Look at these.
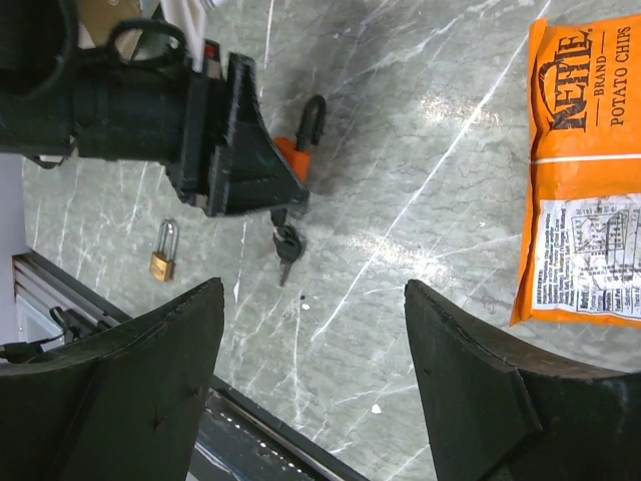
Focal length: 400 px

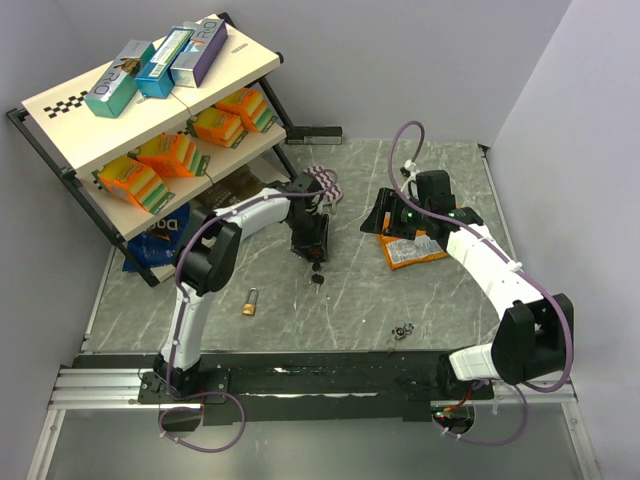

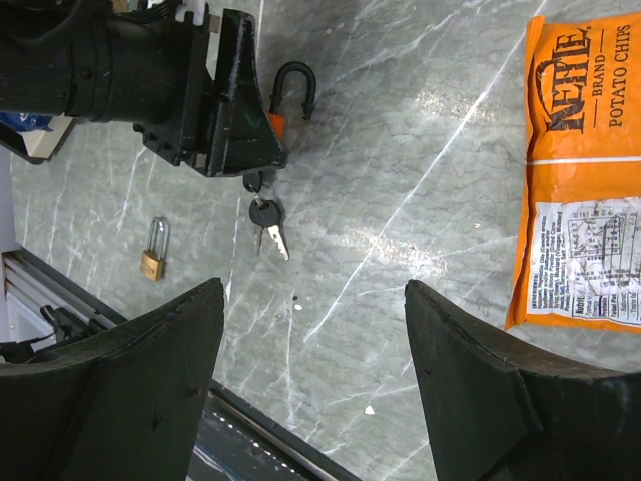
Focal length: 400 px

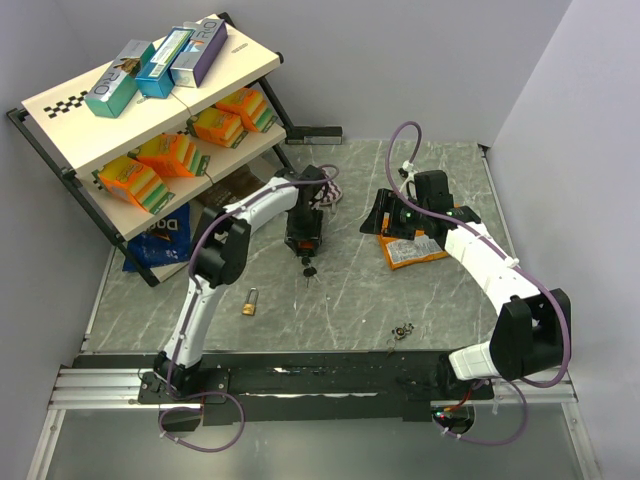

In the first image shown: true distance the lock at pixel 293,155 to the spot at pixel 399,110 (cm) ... 8.6
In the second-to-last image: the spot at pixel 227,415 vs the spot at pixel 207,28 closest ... spot at pixel 207,28
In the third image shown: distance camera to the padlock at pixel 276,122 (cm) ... 31.2
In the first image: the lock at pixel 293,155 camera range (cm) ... 30.0
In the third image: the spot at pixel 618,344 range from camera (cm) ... 23.0
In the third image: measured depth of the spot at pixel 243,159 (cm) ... 28.6
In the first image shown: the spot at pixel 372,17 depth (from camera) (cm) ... 28.4
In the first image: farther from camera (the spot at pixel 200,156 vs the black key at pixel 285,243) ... black key at pixel 285,243
